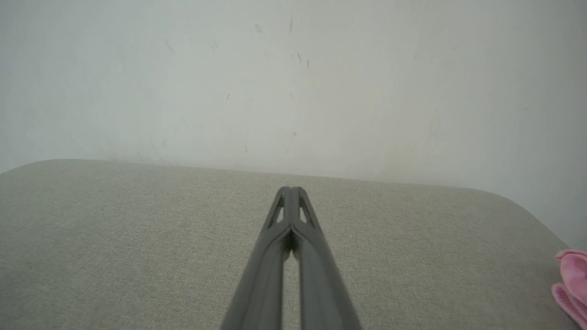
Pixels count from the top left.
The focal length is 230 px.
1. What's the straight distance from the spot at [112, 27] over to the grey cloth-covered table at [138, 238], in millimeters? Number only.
489
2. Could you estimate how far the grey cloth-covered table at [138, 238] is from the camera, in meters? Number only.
0.27
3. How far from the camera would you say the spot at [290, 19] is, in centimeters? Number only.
41
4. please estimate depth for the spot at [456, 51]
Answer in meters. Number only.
0.39
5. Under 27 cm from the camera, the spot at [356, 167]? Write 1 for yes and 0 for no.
0
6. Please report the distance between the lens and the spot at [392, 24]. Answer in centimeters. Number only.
38
